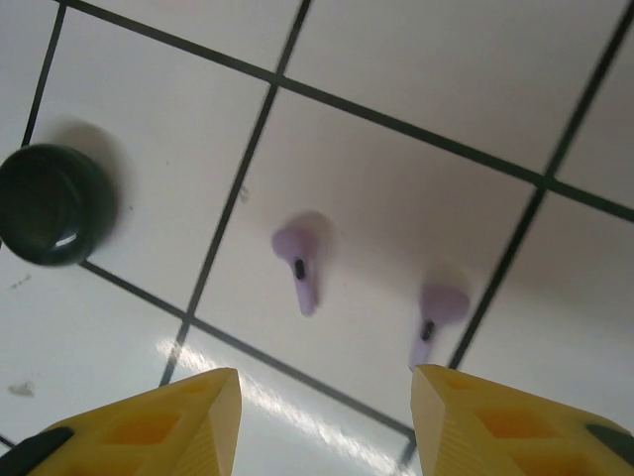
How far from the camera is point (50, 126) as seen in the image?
0.167 meters

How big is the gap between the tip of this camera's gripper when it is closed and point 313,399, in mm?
63

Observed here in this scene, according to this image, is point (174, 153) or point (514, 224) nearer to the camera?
point (514, 224)

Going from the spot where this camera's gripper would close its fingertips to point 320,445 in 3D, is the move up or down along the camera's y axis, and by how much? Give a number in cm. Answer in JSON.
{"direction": "down", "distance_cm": 4.5}

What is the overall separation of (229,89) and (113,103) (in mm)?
52

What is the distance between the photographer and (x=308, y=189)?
0.474 ft

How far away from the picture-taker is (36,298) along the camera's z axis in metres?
0.176

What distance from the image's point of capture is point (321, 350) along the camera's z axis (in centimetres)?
14.8

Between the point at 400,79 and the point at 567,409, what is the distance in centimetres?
10.9

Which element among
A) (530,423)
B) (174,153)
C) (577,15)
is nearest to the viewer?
(530,423)

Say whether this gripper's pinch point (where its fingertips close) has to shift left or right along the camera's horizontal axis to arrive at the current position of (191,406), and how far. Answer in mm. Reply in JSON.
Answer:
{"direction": "left", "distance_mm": 25}

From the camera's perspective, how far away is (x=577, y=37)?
12.2 centimetres

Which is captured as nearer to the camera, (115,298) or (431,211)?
(431,211)

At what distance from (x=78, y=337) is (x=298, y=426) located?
0.105 meters

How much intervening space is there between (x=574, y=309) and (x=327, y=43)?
124mm

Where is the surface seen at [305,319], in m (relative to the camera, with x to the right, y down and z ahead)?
(-0.004, 0.029, 0.149)

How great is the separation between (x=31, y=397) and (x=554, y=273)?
8.94 inches

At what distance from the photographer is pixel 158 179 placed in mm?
158

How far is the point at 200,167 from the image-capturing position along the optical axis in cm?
15.3

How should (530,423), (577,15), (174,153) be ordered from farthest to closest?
(174,153)
(577,15)
(530,423)

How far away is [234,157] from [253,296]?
0.177ft

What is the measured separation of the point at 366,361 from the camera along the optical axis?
14.5 centimetres

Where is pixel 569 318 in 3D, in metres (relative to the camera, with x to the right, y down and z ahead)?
(0.084, 0.025, 0.129)

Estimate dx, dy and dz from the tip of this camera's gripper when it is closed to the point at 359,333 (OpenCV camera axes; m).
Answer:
(0.014, -0.001, 0.051)

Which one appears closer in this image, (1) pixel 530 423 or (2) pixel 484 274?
(1) pixel 530 423

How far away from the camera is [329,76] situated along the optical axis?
139 mm

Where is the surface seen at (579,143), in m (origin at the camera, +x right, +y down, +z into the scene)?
(0.084, -0.032, 0.124)
